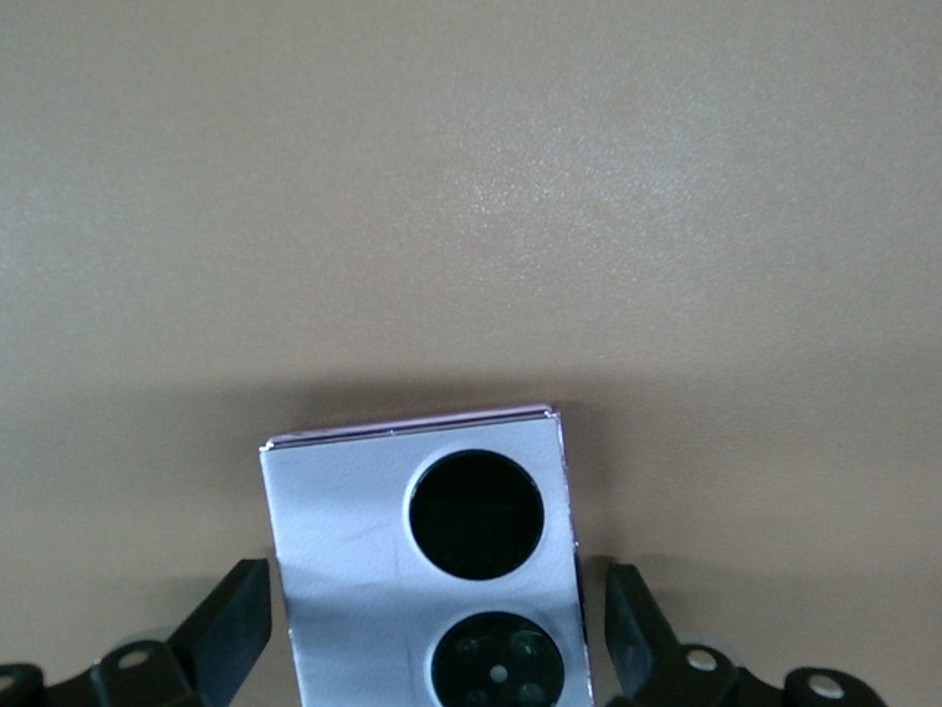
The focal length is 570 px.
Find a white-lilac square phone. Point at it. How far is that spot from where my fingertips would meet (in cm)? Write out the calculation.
Where the fingertips would meet: at (439, 575), depth ≈ 16.4 cm
White-lilac square phone: at (420, 547), depth ≈ 12.9 cm
Ahead = object depth - fingertip depth = 12.9 - 16.4 = -3.5 cm
Right of the fingertips ≈ -0.2 cm
Down from the fingertips ≈ -2.0 cm
Straight-line distance = √(ahead² + right² + down²) = √((-3.5)² + (-0.2)² + (-2.0)²) = 4.0 cm
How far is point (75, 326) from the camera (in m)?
0.15
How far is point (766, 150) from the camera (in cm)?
13.5
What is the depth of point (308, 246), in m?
0.14
